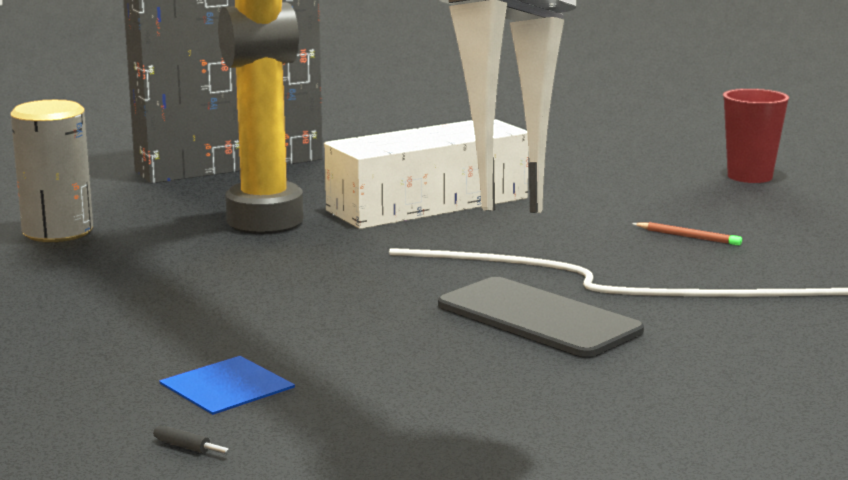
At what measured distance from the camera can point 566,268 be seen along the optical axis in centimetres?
125.9

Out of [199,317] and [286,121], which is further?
[286,121]

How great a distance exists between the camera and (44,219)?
4.350 ft

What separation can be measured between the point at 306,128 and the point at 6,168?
33.3 cm

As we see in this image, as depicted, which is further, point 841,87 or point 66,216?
point 841,87

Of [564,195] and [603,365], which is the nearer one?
[603,365]

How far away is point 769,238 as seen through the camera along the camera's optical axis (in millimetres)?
1346

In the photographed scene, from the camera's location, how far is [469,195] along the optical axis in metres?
1.43

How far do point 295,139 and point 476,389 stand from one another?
634mm

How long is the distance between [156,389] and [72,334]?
0.438 feet

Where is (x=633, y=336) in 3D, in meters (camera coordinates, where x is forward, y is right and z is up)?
(1.109, 0.162, -0.075)

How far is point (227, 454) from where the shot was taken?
3.041 ft

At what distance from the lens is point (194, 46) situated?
4.930 ft

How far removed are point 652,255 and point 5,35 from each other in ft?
4.66

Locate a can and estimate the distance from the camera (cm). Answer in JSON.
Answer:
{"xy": [52, 170], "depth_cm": 131.2}

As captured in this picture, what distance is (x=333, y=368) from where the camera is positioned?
41.66 inches

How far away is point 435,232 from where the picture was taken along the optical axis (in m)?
1.36

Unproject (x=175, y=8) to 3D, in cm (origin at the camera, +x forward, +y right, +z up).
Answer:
(148.1, -25.7, 23.9)
